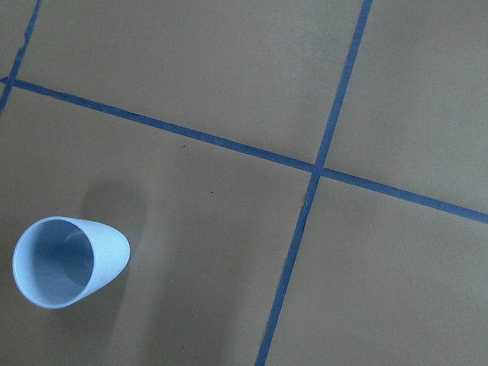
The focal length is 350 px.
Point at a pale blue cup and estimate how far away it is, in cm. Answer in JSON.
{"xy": [66, 257], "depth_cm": 37.5}
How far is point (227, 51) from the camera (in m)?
0.43
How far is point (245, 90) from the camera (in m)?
0.42
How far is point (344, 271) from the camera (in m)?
0.39
